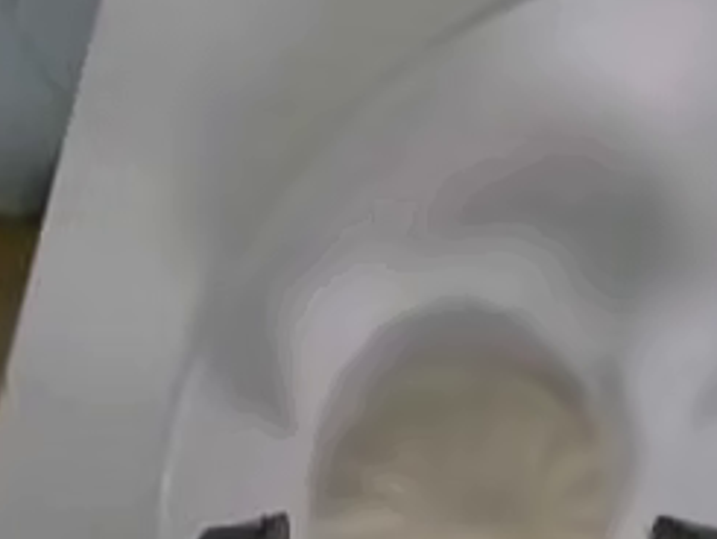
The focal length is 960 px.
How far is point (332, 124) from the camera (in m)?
0.280
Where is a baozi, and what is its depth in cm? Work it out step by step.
Pixel: (463, 493)
Opposite edges: (317, 482), (612, 491)
Span in pixels = √((612 - 317)² + (491 - 482)²) = 295 px
Physical span ≈ 7.5 cm
Depth = focal length · physical span / span in pixels = 960 · 7.5 / 295 = 24.4 cm
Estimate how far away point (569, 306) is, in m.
0.272
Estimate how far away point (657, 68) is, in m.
0.264
